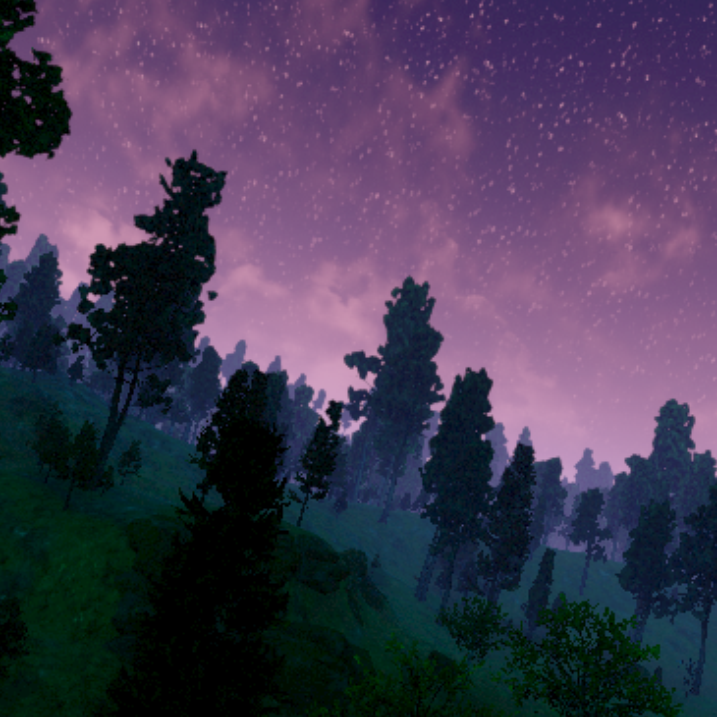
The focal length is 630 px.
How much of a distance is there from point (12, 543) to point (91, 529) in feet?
21.3

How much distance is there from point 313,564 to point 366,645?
34.6 ft

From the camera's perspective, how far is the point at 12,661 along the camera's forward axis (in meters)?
43.2

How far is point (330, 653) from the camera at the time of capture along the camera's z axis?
193 ft

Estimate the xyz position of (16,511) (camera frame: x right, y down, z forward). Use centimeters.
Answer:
(-3275, 1501, 5977)

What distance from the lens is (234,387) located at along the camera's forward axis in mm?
67790

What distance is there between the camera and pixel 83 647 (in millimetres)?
48803

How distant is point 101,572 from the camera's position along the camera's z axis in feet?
179

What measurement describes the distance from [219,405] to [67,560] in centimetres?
2070

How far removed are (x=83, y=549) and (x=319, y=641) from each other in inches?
932

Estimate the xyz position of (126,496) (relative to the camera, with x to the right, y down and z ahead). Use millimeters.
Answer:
(-28026, 17043, 75361)

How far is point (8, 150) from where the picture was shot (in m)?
48.7

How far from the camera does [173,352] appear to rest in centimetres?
7990

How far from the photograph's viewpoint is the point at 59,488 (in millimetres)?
68075

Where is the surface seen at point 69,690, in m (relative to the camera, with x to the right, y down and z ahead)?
(-20.03, 23.23, 42.39)

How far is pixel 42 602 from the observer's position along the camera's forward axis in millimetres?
51576
